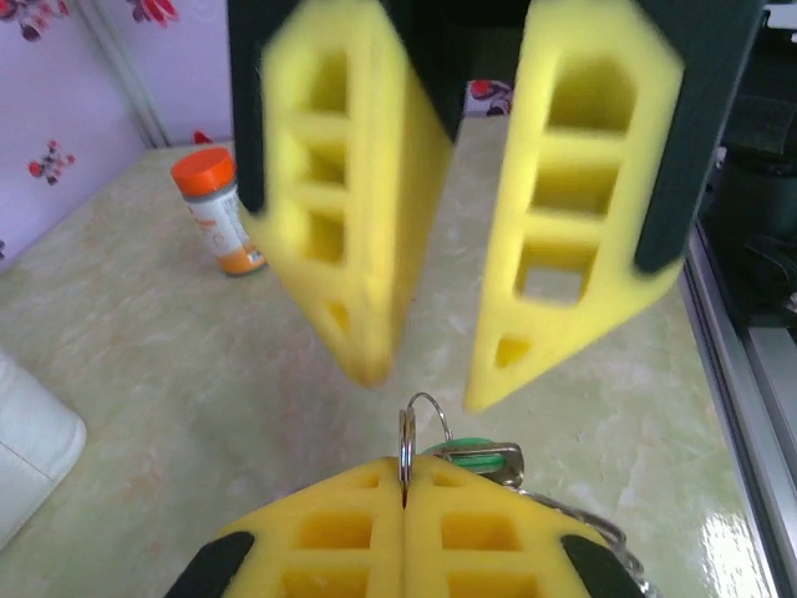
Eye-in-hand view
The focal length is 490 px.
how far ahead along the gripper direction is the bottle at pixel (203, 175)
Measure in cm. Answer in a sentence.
Moving straight along its axis, the tool tip reaches the level of the bottle at pixel (203, 175) after 32.7 centimeters.

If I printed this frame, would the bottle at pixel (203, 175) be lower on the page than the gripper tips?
No.

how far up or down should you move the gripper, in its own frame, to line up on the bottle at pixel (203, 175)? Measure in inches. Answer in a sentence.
The gripper's vertical error to the bottle at pixel (203, 175), expressed in its own frame, is 1.3 inches down.

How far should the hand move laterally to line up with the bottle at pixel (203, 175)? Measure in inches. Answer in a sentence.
The arm's lateral step to align the jaws with the bottle at pixel (203, 175) is 6.6 inches to the left.

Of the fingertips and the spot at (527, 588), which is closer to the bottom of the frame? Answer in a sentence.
The spot at (527, 588) is closer to the bottom edge than the fingertips.

